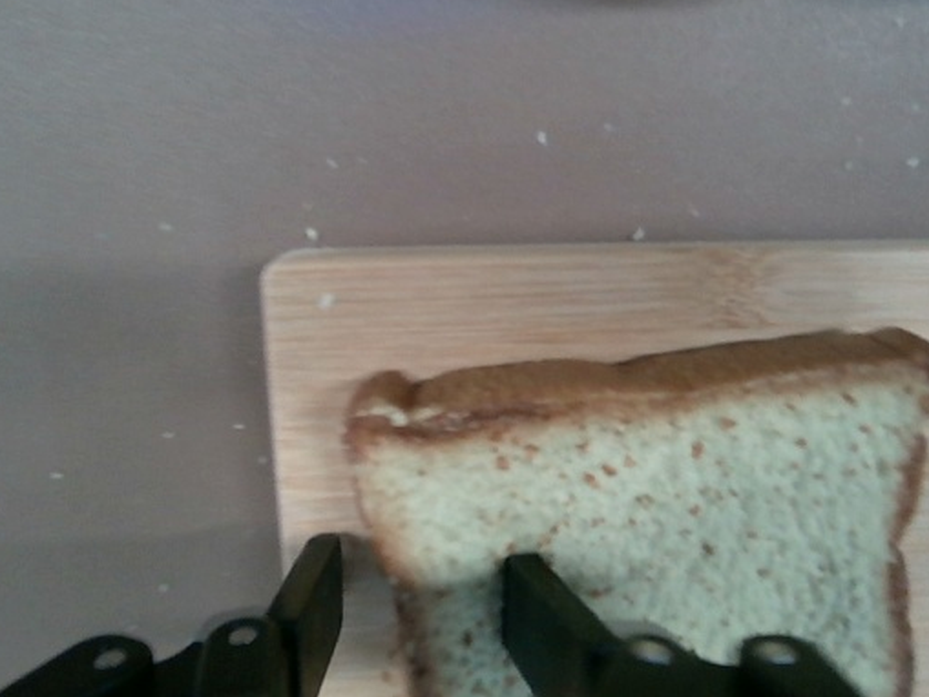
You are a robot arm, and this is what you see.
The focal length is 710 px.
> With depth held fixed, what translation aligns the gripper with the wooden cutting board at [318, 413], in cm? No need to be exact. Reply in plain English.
Move the gripper 2 centimeters to the left and 4 centimeters up.
